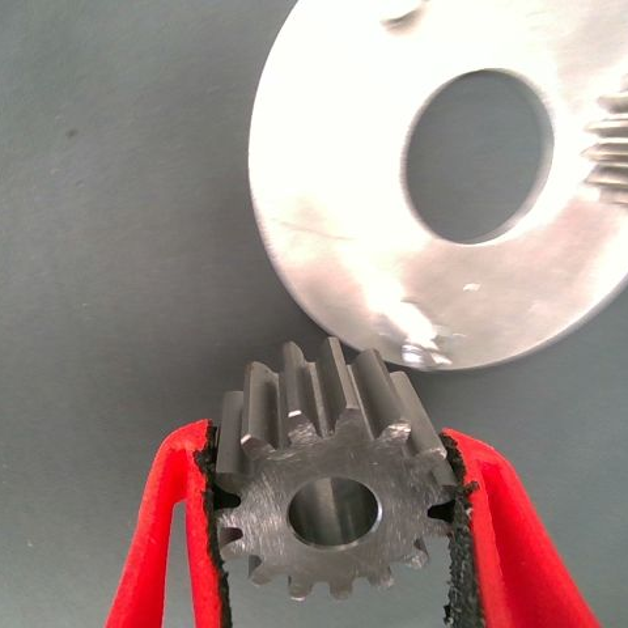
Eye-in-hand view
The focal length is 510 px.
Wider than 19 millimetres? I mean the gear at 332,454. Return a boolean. true
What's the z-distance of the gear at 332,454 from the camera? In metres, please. ~0.081 metres
